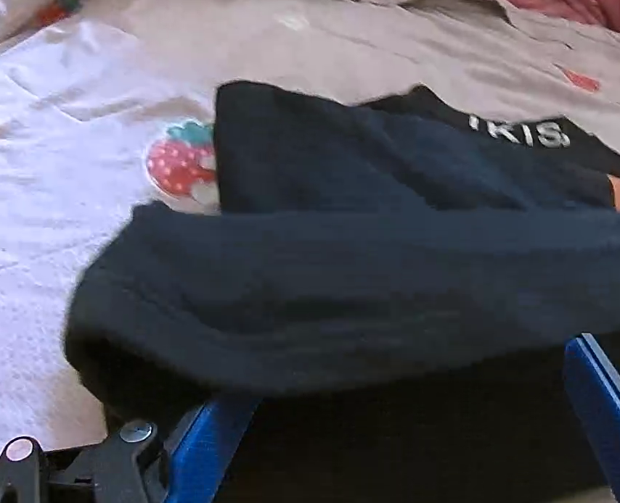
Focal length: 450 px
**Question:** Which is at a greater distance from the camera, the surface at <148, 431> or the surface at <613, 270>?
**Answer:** The surface at <613, 270>

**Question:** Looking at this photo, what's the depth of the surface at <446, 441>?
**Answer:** About 12.9 cm

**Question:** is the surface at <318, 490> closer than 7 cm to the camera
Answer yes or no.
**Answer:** No

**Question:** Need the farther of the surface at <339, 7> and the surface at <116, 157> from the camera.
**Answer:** The surface at <339, 7>

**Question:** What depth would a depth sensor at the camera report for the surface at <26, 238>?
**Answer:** About 19.4 cm

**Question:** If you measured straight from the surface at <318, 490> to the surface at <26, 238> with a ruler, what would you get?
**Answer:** About 17.9 cm

